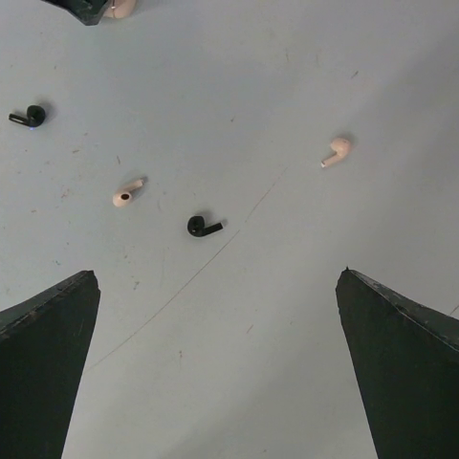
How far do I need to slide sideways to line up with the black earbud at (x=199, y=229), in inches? About 0.6 inches left, I think.
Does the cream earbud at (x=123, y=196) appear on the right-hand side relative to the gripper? No.
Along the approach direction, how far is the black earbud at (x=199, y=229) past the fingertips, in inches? 5.7 inches ahead.
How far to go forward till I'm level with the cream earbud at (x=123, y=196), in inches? Roughly 6.5 inches.
